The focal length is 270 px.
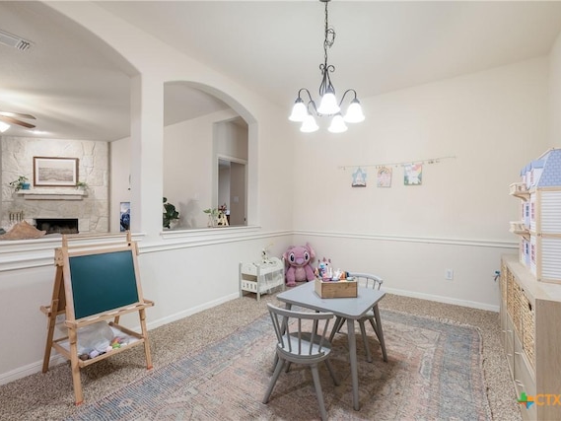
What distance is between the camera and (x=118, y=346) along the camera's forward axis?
1.83 metres

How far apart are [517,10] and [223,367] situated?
3563mm

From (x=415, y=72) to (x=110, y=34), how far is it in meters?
3.08

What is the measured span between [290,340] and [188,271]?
1.65 meters

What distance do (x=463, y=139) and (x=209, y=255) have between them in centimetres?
328

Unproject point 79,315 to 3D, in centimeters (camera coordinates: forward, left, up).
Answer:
(171, 127, -66)

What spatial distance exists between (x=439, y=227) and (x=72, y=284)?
12.0 feet

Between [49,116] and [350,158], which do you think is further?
[49,116]

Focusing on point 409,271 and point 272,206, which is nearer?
point 409,271

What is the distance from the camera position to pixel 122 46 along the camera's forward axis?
2315mm

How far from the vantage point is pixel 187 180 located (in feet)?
16.2

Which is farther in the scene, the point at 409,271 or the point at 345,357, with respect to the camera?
the point at 409,271

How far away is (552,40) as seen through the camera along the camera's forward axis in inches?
95.2

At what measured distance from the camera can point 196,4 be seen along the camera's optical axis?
2124 mm

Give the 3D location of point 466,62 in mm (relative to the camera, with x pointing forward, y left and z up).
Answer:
(2822, -2009, 1592)

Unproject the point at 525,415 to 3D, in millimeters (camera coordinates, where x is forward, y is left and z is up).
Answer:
(1311, -1235, -1030)

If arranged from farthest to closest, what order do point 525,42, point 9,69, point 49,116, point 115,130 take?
point 115,130 → point 49,116 → point 9,69 → point 525,42

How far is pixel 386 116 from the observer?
3600 millimetres

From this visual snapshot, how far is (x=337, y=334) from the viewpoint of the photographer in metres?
2.43

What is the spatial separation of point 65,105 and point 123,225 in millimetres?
2404

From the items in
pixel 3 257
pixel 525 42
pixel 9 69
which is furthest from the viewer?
pixel 9 69

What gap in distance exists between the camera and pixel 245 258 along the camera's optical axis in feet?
12.0

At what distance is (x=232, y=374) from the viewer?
187 centimetres
